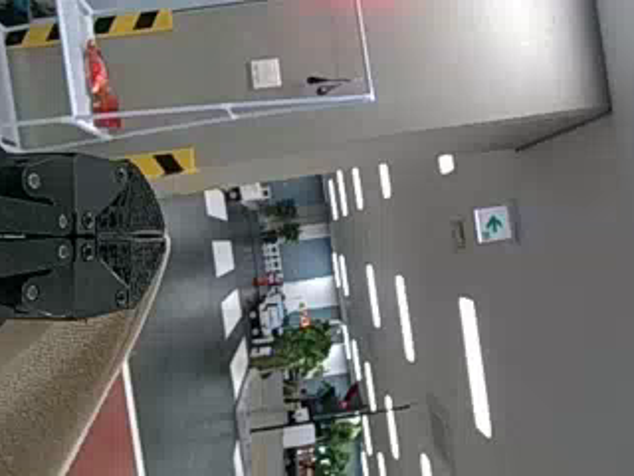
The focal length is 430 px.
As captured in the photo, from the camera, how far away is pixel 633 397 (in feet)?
6.950

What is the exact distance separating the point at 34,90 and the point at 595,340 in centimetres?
301.4

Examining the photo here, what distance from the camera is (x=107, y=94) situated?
65.40 inches

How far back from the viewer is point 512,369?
3.291 metres

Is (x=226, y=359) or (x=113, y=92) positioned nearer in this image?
(x=113, y=92)

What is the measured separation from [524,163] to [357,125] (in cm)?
140.9

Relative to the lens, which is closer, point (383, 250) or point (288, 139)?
point (288, 139)

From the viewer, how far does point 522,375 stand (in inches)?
123.88

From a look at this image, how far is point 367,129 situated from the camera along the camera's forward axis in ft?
6.181

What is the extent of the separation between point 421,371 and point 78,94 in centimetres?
549.1

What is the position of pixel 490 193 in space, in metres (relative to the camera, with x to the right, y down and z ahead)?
(1.293, -0.335, 3.233)

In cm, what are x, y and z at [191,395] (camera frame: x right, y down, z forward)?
(-122.9, 153.6, 414.9)

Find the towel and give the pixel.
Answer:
(36, 395)

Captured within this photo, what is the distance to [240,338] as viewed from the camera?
762.5cm

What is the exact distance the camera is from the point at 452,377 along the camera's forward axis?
467.8 cm

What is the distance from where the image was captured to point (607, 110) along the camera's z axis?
1980 mm

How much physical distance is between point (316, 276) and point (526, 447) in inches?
286.32
